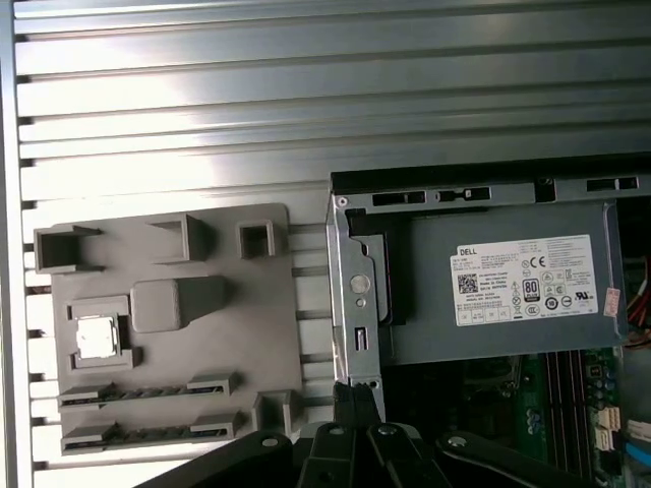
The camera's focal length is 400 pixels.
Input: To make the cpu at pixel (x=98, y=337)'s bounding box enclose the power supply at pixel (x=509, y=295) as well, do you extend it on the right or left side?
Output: right
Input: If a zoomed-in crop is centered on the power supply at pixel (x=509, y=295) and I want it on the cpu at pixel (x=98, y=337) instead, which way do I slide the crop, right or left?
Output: left
